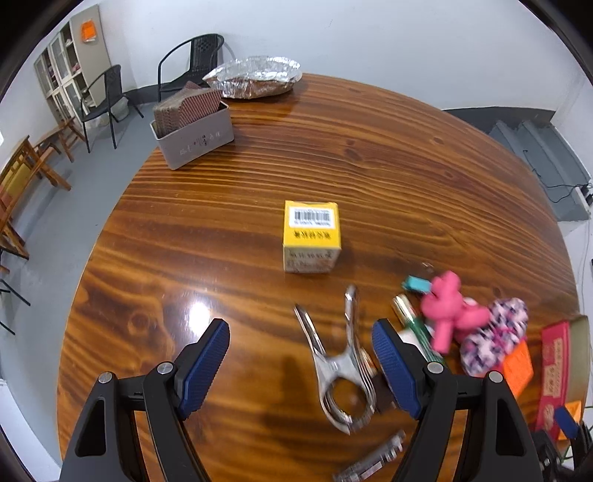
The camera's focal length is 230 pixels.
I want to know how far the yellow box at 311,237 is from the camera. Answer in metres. The yellow box at 311,237 sits about 0.173 metres away.
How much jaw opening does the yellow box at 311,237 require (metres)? Approximately 0.045 metres.
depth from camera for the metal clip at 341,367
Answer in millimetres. Roughly 152 millimetres from the viewpoint.
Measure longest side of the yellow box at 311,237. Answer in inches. Best guess, 2.5 inches.
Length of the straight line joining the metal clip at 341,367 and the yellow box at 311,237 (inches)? Roughly 3.9 inches.
